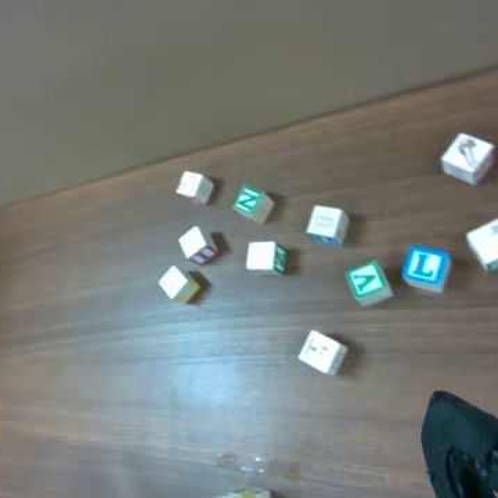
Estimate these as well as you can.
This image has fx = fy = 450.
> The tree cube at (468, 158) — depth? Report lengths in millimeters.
397 mm
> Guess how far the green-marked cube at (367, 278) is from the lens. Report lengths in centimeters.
41.3 cm
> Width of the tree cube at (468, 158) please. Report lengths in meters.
0.040 m
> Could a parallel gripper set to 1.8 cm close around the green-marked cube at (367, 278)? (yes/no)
no
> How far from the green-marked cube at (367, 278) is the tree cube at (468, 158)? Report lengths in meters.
0.139 m
